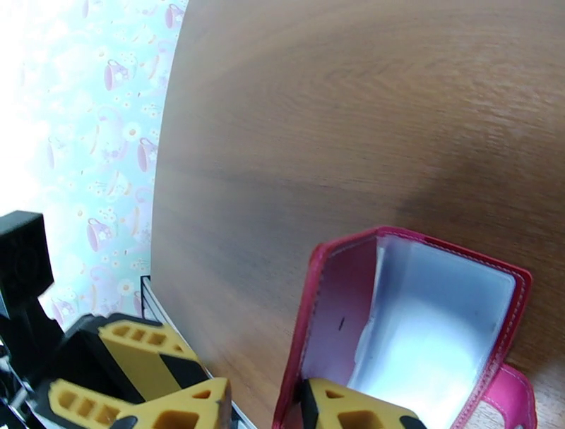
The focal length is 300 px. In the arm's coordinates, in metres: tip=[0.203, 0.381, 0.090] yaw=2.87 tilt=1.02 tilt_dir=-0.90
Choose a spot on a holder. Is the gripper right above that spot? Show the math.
Holder: at (431, 317)
Going straight down, the gripper lands at: (326, 365)
Offset right in the image ≈ 0.015 m
Offset up in the image ≈ 0.009 m
Image right, in the arm's axes = (cos(yaw), sin(yaw)) = (cos(2.87), sin(2.87)) = (-0.963, 0.268)
Image up, in the arm's axes = (-sin(yaw), cos(yaw)) = (-0.268, -0.963)
Move = offset right · image right + offset up · image up = 0.015 · (-0.963, 0.268) + 0.009 · (-0.268, -0.963) = (-0.017, -0.005) m
Target = tip + move = (0.203, 0.381) + (-0.017, -0.005) = (0.186, 0.376) m
Distance to move = √((-0.017)² + (-0.005)²) = 0.018 m
Lined up (within 0.02 m)? 0.018 < 0.02, so yes
